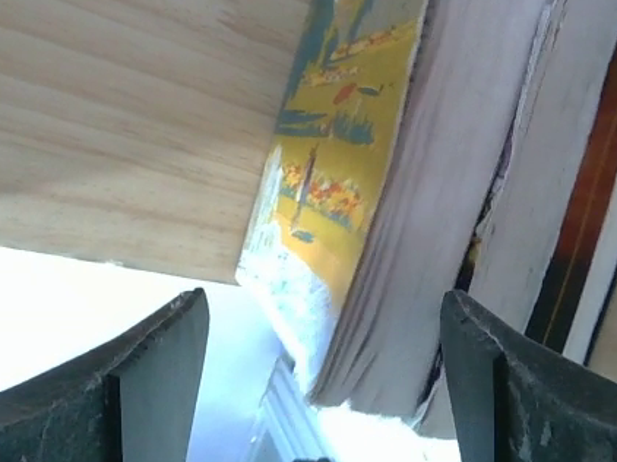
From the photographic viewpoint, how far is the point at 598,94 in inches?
5.84

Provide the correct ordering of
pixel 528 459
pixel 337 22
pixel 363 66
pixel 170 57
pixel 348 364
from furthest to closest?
pixel 170 57 > pixel 337 22 > pixel 363 66 > pixel 348 364 > pixel 528 459

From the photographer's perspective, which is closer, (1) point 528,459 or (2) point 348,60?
(1) point 528,459

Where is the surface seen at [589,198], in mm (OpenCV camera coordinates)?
(76, -9, 149)

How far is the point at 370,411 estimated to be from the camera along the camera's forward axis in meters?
0.153

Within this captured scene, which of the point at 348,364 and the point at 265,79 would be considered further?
the point at 265,79

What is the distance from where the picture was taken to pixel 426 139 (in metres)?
0.143

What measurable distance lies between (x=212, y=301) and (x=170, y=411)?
647 millimetres

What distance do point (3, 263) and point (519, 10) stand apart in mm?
647

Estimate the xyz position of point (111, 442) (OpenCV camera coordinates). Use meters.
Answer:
(-0.031, 0.033, 0.091)

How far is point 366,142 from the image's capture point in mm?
163

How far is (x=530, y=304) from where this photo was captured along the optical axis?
0.516 ft

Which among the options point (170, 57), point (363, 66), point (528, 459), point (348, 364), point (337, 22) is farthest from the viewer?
point (170, 57)

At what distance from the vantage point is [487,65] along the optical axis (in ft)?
0.468

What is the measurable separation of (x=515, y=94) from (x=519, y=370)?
8.4 cm

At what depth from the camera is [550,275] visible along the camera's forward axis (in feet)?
0.510

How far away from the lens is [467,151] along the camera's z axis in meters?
0.145

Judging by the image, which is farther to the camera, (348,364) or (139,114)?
(139,114)

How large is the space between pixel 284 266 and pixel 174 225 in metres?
0.069

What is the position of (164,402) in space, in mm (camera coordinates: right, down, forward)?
(-29, 34, 116)

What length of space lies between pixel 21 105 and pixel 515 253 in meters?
0.185

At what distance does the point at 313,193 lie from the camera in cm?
19.5

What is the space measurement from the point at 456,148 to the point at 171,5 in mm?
145
